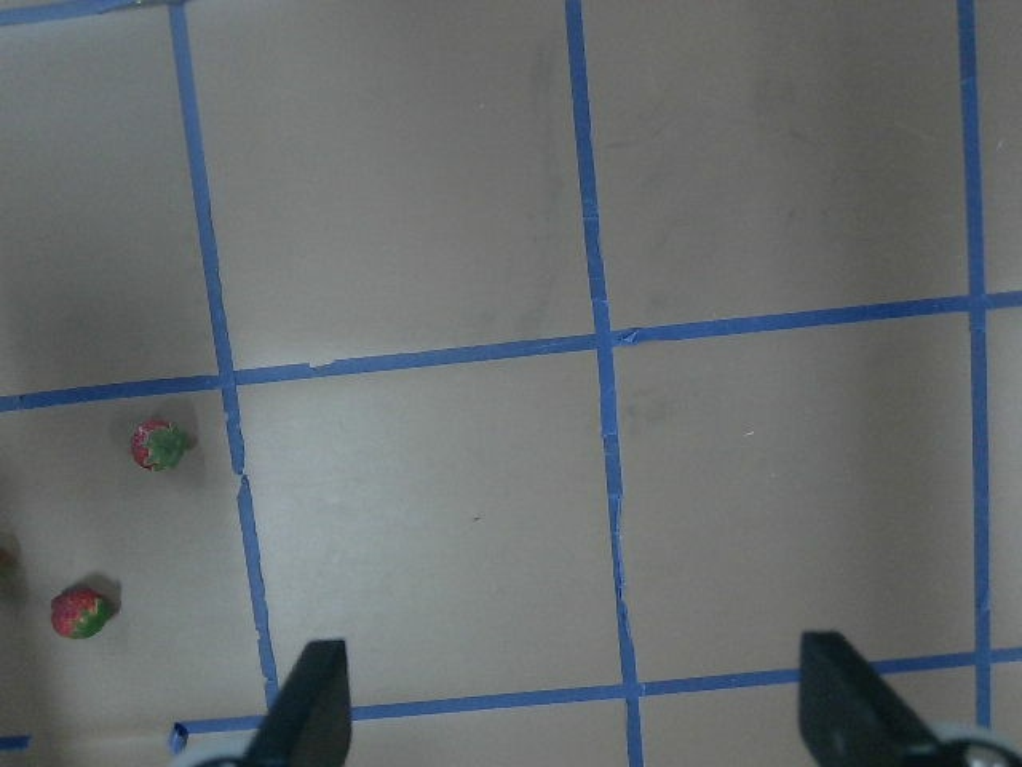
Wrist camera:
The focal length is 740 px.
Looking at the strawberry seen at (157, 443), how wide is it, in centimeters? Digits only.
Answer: 3.0
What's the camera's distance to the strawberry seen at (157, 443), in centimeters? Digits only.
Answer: 45.9
